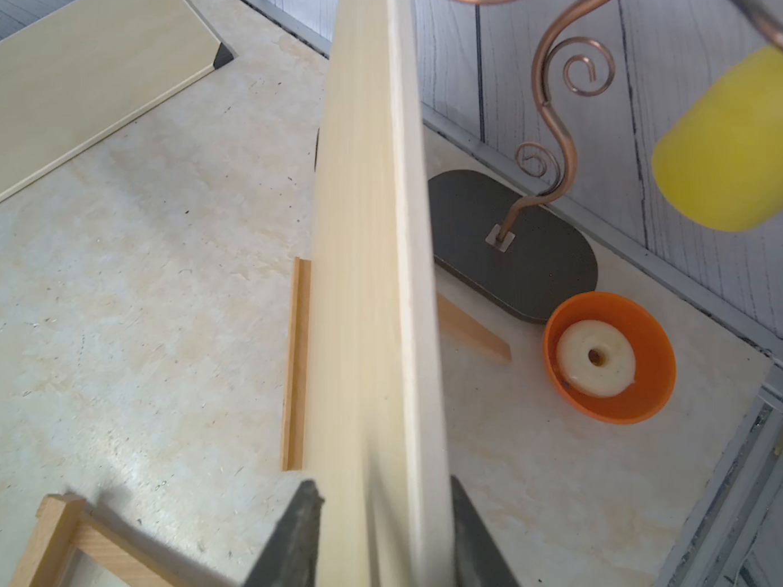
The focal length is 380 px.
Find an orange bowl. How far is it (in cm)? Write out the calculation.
Location: (653, 378)
Opposite edges: (567, 400), (651, 316)
Size in the image = sqrt((651 - 567)**2 + (400 - 316)**2) = 119 px
True size ~ 10.5 cm
Distance = focal length * true size / size in the image = 380 * 10.5 / 119 = 33.5 cm
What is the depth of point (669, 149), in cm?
24.5
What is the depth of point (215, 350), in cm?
42.7
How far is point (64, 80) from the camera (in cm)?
59.6
